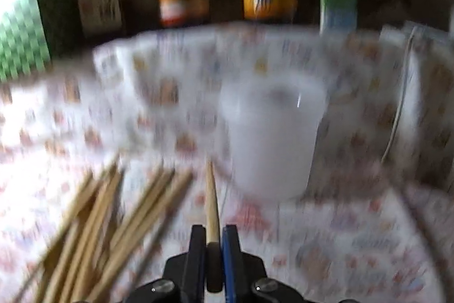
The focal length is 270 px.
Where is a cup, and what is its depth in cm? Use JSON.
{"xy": [273, 115], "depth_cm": 19.9}
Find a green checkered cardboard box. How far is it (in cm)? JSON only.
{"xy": [22, 20], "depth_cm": 23.3}
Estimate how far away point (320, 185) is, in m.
0.273
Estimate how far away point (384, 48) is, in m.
0.236
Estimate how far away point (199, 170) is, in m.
0.314
